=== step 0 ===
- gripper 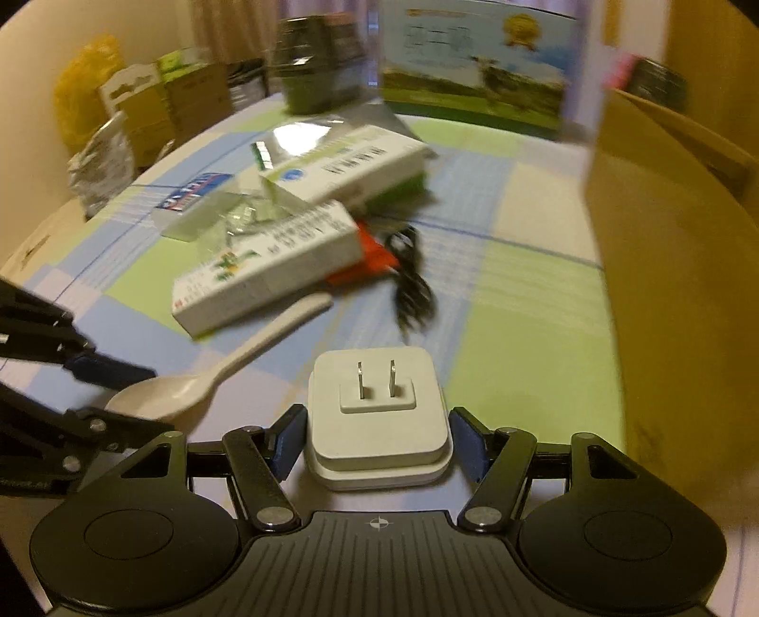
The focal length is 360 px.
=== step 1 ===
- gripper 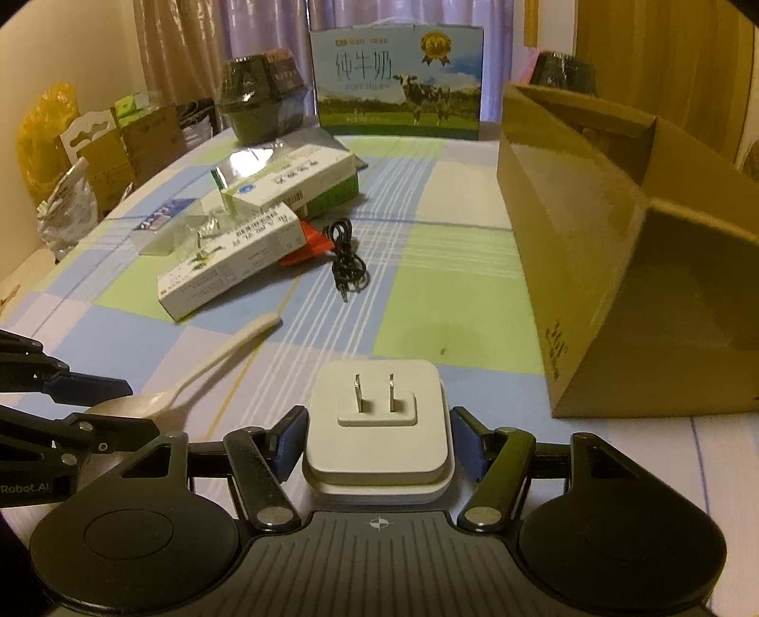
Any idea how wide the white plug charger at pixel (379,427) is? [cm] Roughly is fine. 5 cm
